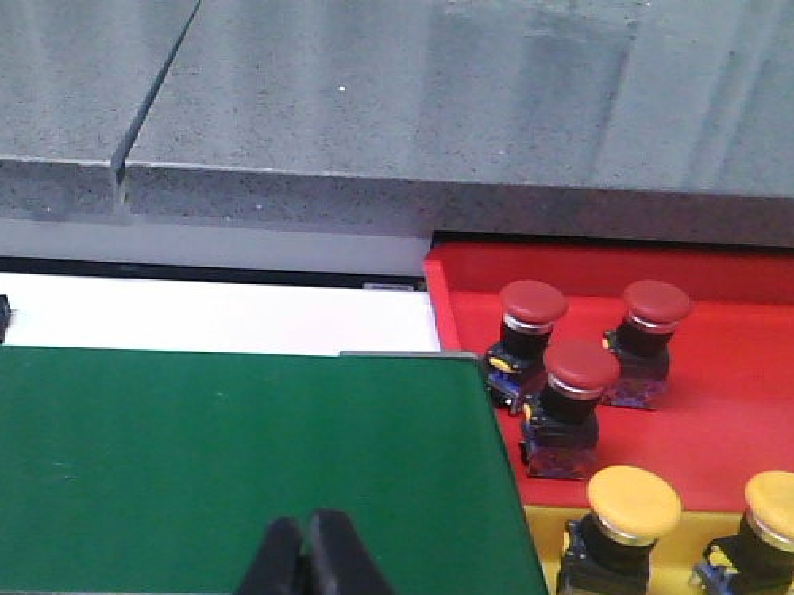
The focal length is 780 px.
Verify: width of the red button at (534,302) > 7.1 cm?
no

